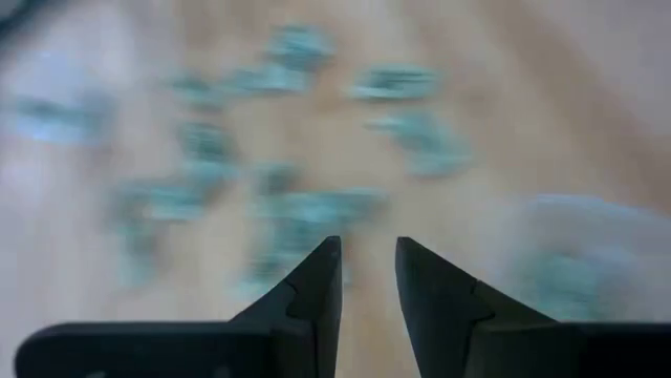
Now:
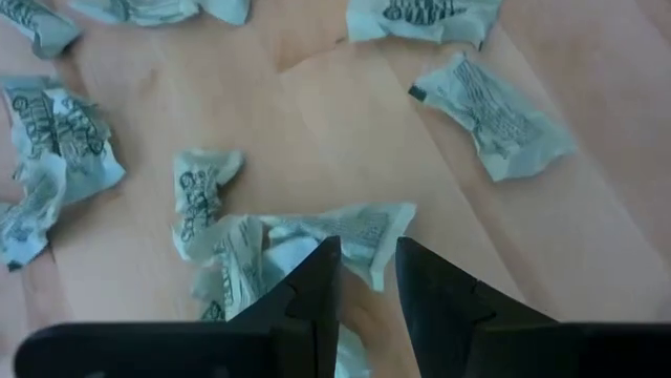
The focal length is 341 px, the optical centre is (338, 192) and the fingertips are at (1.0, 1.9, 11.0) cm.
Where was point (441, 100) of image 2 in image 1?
[395, 131]
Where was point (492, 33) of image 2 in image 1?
[430, 92]
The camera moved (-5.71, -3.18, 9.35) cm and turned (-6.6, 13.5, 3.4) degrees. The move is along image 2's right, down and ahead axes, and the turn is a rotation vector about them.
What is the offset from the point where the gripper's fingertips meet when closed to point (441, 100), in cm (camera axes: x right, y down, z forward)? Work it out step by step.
Same point in image 1: (395, 131)
Lens distortion: small
With the camera's turn undone = (395, 131) rotated by (6.6, -13.5, -3.4) degrees = (310, 89)
Parallax in x = 310 − 441 = -131 px
Pixels from centre = 310 − 338 = -28 px
Depth = (focal length × move right − pixels from centre × move ahead) ÷ parallax = (341 × (-5.71) − (-28) × 9.35) ÷ (-131) = (-1947.11 − (-261.8)) ÷ (-131) = -1685.31 ÷ (-131) = 12.9 cm
Right of the camera = (x − centre x) × depth ÷ focal length = (441 − 338) × 12.9 ÷ 341 = 3.9 cm
Down from the camera = (y − centre y) × depth ÷ focal length = (100 − 192) × 12.9 ÷ 341 = -3.5 cm
Offset = (right, down, depth) − fingertips = (3.9, -3.5, 12.9) − (1.0, 1.9, 11.0) = (2.9, -5.4, 1.9) cm
Between the fingers? no
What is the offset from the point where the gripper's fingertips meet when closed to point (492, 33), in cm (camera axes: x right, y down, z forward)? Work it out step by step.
Same point in image 1: (430, 92)
Lens distortion: small
With the camera's turn undone = (430, 92) rotated by (6.6, -13.5, -3.4) degrees = (342, 49)
Parallax in x = 342 − 492 = -150 px
Pixels from centre = 342 − 338 = 4 px
Depth = (focal length × move right − pixels from centre × move ahead) ÷ parallax = (341 × (-5.71) − 4 × 9.35) ÷ (-150) = (-1947.11 − 37.4) ÷ (-150) = -1984.51 ÷ (-150) = 13.2 cm
Right of the camera = (x − centre x) × depth ÷ focal length = (492 − 338) × 13.2 ÷ 341 = 6.0 cm
Down from the camera = (y − centre y) × depth ÷ focal length = (33 − 192) × 13.2 ÷ 341 = -6.2 cm
Offset = (right, down, depth) − fingertips = (6.0, -6.2, 13.2) − (1.0, 1.9, 11.0) = (5.0, -8.1, 2.2) cm
Between the fingers? no
